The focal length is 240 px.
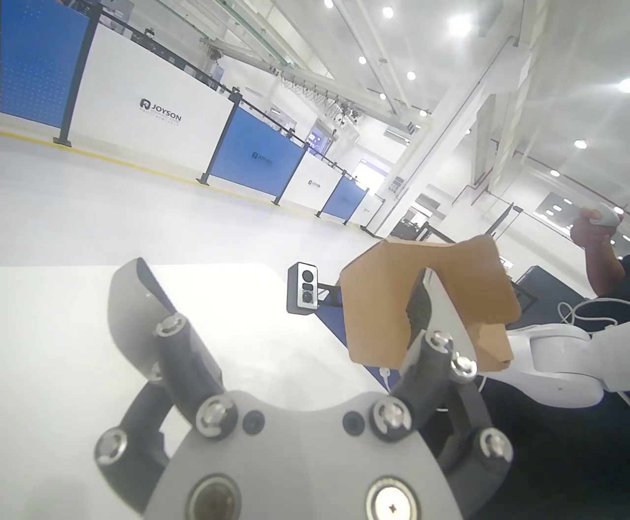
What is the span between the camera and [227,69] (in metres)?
4.924

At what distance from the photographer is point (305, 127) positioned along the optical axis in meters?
6.036

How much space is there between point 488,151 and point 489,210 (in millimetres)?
1560

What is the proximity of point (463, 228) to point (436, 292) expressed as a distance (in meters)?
7.889

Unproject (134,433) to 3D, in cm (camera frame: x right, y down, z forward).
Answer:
(-5.3, 5.3, 6.8)

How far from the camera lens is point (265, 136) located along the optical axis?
130.79 inches

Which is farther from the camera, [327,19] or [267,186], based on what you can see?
[327,19]

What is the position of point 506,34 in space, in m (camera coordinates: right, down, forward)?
(3.671, -4.135, 3.775)

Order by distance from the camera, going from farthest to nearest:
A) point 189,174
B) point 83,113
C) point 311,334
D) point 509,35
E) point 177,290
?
point 509,35 > point 189,174 > point 83,113 > point 311,334 > point 177,290

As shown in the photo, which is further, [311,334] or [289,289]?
[311,334]

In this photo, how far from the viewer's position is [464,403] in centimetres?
7.3

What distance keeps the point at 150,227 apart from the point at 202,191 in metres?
1.334

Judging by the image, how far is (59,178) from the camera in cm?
168.7

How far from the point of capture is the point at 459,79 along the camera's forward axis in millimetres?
4417

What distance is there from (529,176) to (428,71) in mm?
3851

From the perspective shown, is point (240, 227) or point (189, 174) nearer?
point (240, 227)

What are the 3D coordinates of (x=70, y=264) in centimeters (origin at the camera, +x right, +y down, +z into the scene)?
(-125.7, 2.5, 118.9)

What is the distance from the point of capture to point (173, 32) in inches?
163.67

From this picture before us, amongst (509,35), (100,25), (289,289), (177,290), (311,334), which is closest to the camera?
(289,289)

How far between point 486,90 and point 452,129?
850mm

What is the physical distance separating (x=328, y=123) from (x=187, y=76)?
15.135 feet

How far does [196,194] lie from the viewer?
2.838 metres

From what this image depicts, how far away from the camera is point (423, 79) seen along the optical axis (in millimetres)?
5022
